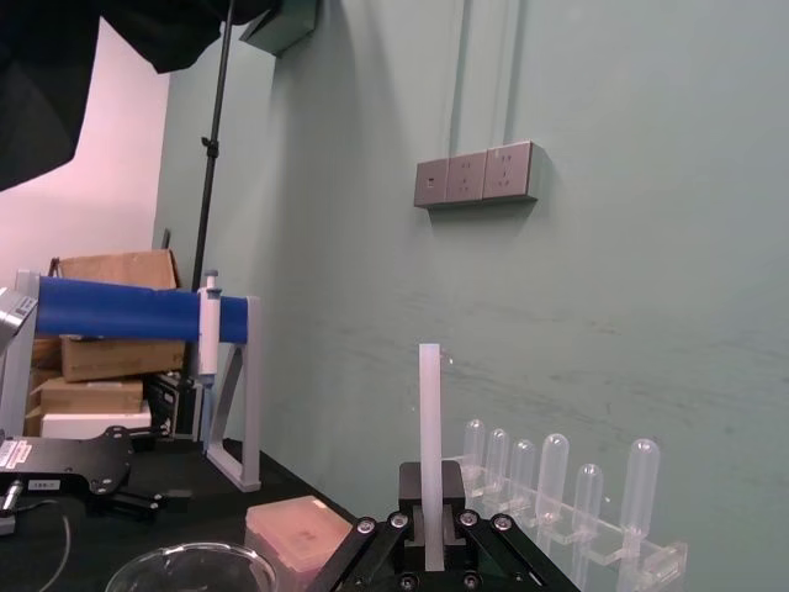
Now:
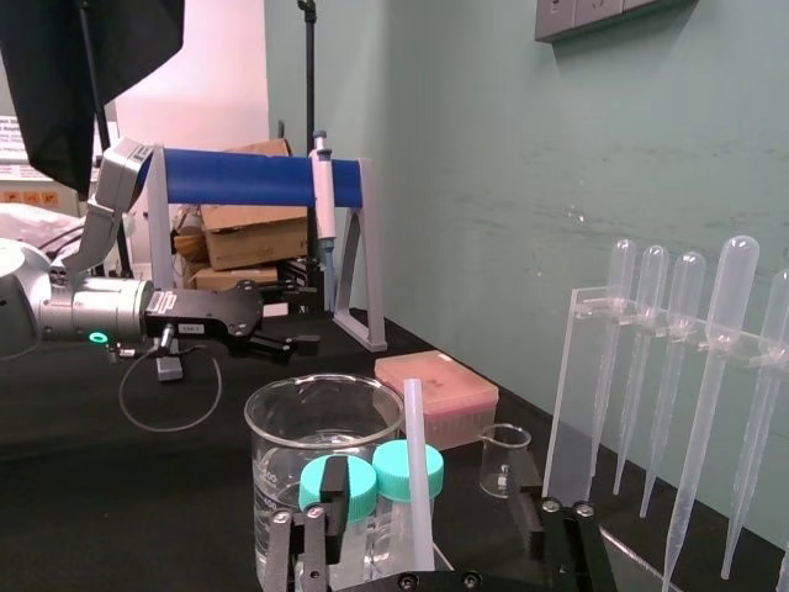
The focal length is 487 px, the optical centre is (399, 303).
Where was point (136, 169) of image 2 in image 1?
[17, 323]
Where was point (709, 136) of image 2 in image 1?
[549, 305]
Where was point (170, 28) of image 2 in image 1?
[63, 141]
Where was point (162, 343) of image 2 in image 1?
[5, 504]
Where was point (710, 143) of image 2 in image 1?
[550, 311]
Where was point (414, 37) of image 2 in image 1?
[309, 181]
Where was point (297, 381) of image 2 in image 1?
[165, 552]
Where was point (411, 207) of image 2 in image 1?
[294, 333]
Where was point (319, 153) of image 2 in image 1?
[209, 291]
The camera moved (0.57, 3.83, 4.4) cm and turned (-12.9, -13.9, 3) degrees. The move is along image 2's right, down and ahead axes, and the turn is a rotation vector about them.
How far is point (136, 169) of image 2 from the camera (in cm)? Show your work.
Same point in image 1: (17, 323)
Lens distortion: small
Without the rotation = (17, 323) rotated by (12.9, 13.9, -3) degrees = (176, 232)
Shift in y = 232 - 169 = 63 px
Pixels from centre = 232 - 303 = -71 px
Depth = (focal length × move down - pixels from centre × move ahead) / shift = (487 × 3.83 - (-71) × 4.4) / 63 = (1865.21 - (-312.4)) / 63 = 2177.61 / 63 = 34.6 cm
